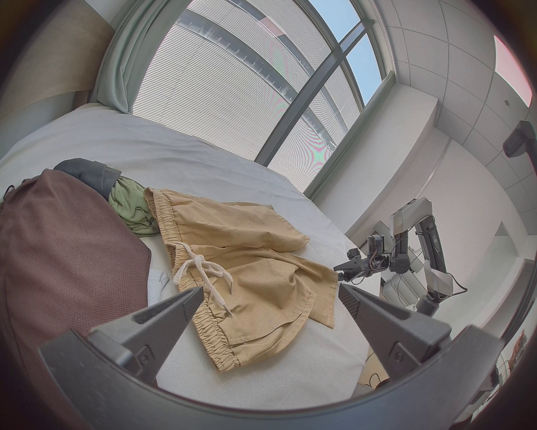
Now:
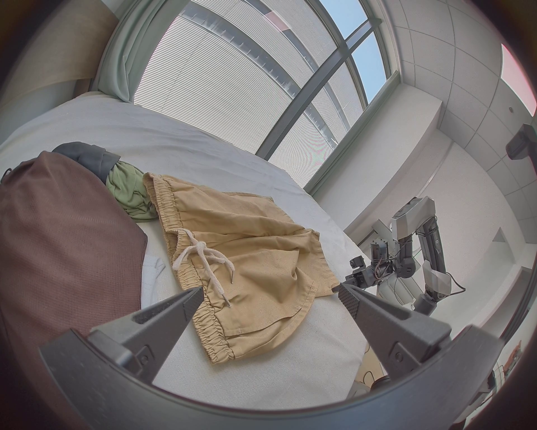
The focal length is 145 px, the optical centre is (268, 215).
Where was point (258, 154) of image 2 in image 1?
[257, 160]
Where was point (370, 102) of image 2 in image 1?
[366, 103]
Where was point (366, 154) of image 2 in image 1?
[365, 155]
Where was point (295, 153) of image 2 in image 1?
[294, 157]
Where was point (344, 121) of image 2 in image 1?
[342, 123]
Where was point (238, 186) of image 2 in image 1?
[238, 195]
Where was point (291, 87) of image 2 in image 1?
[288, 92]
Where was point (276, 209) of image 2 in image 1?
[276, 217]
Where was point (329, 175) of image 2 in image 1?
[329, 178]
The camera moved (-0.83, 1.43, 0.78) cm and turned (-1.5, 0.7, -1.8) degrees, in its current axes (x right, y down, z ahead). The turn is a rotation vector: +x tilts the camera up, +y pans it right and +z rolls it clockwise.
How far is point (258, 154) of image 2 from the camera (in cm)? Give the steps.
In image 1: (257, 160)
Lens distortion: small
Without the rotation = (257, 160) rotated by (1.5, -0.7, 1.8) degrees = (257, 155)
Shift in x = 257 − 258 = -1 px, too small to triangulate
Estimated depth ≈ 151.5 cm
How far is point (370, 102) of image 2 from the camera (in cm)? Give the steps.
In image 1: (366, 103)
Lens distortion: too large to triangulate
Estimated depth ≈ 153.2 cm
